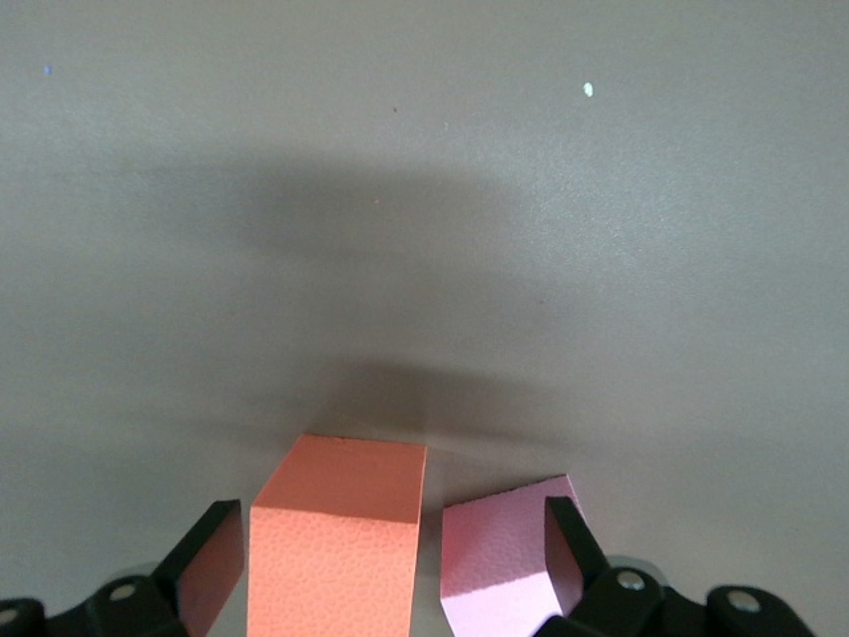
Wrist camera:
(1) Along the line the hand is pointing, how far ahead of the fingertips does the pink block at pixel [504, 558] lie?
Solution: 0.028 metres.
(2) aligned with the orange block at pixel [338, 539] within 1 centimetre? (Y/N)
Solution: N.
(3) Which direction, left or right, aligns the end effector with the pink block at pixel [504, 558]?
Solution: Right.
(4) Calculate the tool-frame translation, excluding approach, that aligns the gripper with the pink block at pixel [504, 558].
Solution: Right by 0.041 metres, down by 0.035 metres.
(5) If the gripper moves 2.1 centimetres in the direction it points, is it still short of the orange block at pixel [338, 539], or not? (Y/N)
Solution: N.
